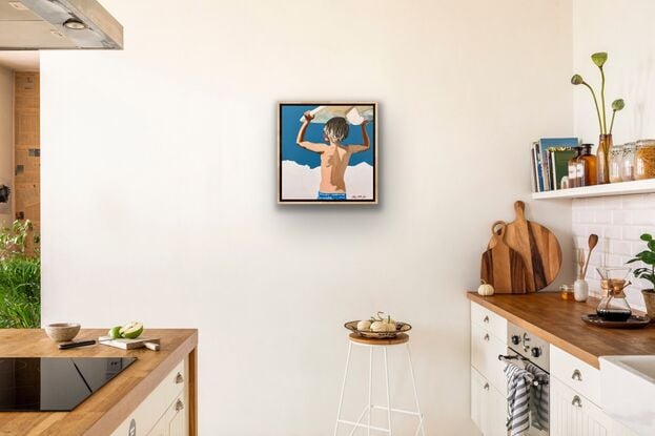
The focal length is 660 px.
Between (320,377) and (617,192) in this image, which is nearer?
(617,192)

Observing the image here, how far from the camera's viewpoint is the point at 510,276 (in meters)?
3.91

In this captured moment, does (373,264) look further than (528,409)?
Yes

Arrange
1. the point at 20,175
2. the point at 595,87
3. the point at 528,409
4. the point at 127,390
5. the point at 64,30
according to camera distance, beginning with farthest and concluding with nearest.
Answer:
the point at 20,175, the point at 595,87, the point at 528,409, the point at 64,30, the point at 127,390

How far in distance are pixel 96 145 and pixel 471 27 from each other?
242cm

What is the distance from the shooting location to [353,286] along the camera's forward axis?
4031 mm

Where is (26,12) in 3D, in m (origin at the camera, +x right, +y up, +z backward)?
(-0.97, 0.66, -2.11)

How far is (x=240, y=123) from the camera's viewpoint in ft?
13.3

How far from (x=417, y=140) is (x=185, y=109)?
4.73 feet

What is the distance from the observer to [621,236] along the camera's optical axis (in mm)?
3391

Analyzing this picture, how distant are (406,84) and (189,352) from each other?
218 cm

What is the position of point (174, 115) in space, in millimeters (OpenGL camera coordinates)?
(-944, 634, -4039)

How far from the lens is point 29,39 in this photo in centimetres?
245

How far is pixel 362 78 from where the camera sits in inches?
159

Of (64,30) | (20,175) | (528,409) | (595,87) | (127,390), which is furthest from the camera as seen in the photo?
(20,175)

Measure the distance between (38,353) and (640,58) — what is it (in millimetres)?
2910

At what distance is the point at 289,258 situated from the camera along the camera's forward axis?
403 cm

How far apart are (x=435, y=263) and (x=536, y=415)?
137cm

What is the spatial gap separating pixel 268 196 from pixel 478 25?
5.50ft

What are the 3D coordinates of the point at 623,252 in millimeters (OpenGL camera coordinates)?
(1518, -178, -3363)

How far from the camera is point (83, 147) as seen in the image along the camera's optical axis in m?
4.03

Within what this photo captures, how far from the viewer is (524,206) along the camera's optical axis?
158 inches

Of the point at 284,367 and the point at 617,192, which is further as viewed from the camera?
the point at 284,367
